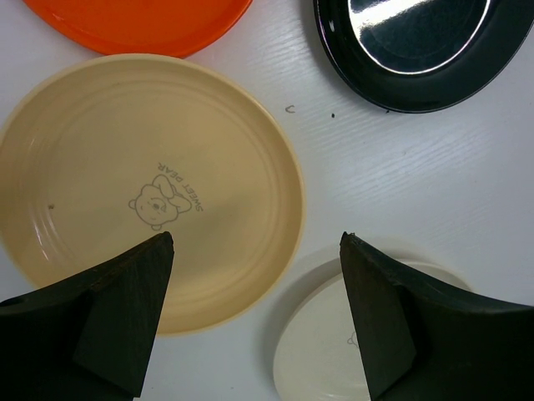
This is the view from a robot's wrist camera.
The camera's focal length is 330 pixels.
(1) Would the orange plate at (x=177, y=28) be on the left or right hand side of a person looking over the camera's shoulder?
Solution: left
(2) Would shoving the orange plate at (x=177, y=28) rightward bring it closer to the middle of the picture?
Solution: yes
